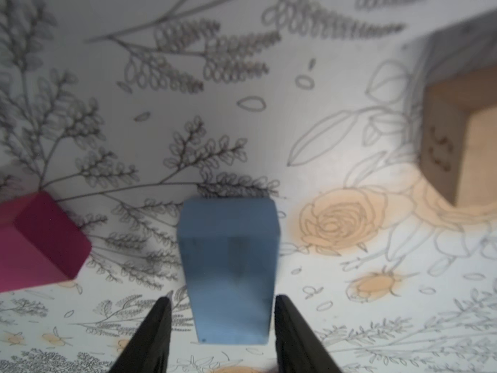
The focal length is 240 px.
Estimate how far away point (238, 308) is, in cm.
8.5
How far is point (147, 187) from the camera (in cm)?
7.8
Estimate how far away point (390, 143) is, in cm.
6.4
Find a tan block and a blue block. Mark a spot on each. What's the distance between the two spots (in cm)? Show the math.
Tan block: pixel (491, 154), depth ≈ 4.9 cm
Blue block: pixel (229, 231), depth ≈ 6.8 cm
Offset across the image ≈ 5.6 cm
Depth offset = 6.8 - 4.9 = 1.9 cm
Straight-line distance = sqrt(offset across the image^2 + depth offset^2) = sqrt(5.6^2 + 1.9^2) = 5.9 cm
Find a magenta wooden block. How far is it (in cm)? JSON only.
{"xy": [12, 246], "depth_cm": 7.5}
